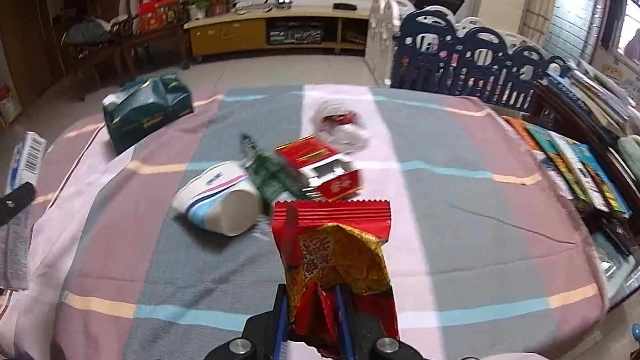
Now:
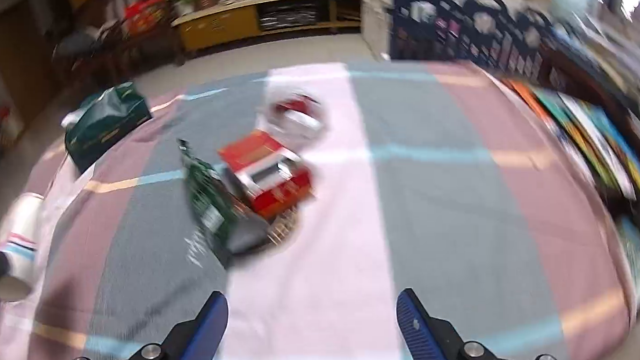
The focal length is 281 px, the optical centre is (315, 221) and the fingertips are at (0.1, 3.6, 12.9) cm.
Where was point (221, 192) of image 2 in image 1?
[295, 179]
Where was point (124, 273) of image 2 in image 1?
[181, 247]
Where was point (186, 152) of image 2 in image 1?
[251, 144]
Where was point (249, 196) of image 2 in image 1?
[311, 186]
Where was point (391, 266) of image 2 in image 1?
[423, 250]
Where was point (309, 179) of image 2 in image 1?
[357, 179]
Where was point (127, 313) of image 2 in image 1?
[189, 283]
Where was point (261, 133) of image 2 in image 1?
[315, 138]
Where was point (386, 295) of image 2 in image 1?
[421, 271]
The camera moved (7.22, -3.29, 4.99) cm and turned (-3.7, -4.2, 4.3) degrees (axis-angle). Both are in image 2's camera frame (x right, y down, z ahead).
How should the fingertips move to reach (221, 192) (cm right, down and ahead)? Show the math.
In image 1: (295, 179)
Lens distortion: small
Without the rotation = (295, 179) rotated by (3.7, 4.2, -4.3) degrees = (312, 161)
Parallax in x = 312 - 221 = 91 px
Pixels from centre = 312 - 315 = -3 px
Depth = (focal length * move right - pixels from centre * move ahead) / parallax = (281 * 7.22 - (-3) * 4.99) / 91 = (2028.82 - (-14.97)) / 91 = 2043.79 / 91 = 22.5 cm
Right of the camera ≈ -7.8 cm
Down from the camera ≈ -2.4 cm
Offset = (right, down, depth) - fingertips = (-7.8, -2.4, 22.5) - (0.1, 3.6, 12.9) = (-7.9, -6.0, 9.6) cm
Would closing now pinch that exact spot? no
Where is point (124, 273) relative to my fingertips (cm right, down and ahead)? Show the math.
In image 1: (181, 247)
Lens distortion: too large to triangulate
Depth ≈ 22.5 cm
Right of the camera ≈ -18.7 cm
Down from the camera ≈ 5.1 cm
Offset = (right, down, depth) - fingertips = (-18.7, 5.1, 22.5) - (0.1, 3.6, 12.9) = (-18.8, 1.5, 9.6) cm
Would closing now pinch that exact spot? no
